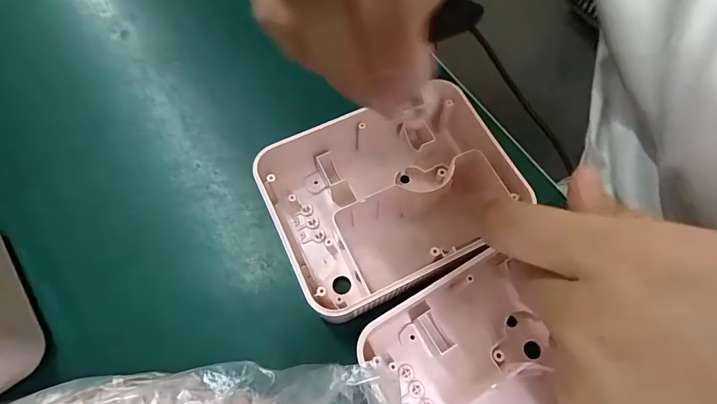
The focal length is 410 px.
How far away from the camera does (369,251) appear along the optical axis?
23.7 centimetres

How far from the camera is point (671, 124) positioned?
0.207 metres

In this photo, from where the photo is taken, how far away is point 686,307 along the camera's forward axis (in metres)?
0.094

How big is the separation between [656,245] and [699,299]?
0.050ft

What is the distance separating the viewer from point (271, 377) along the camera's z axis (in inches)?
7.33

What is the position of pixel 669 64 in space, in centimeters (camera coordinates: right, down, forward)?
(15.9, -7.0, 20.8)

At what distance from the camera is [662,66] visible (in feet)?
0.706

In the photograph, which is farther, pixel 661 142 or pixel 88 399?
pixel 661 142

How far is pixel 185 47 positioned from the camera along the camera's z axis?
63.8cm

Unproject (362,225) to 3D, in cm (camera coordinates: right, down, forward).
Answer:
(0.2, 1.4, 24.1)

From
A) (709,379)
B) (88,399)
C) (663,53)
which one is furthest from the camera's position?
(663,53)

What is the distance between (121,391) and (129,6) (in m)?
0.555

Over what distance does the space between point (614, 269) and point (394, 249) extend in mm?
139

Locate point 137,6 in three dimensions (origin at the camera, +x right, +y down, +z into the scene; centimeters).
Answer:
(-30.6, -27.1, 56.4)

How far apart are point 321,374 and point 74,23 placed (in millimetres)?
595

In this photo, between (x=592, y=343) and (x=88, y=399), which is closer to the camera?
(x=592, y=343)

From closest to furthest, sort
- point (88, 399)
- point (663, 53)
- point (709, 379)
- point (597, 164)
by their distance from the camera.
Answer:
point (709, 379) → point (88, 399) → point (663, 53) → point (597, 164)

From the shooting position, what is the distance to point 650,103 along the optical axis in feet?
0.750

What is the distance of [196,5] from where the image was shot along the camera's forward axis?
1.959 feet

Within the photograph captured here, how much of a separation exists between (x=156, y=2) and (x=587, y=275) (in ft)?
2.130

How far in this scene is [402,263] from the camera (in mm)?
233

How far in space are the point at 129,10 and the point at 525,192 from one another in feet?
1.958

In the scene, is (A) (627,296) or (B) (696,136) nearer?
(A) (627,296)
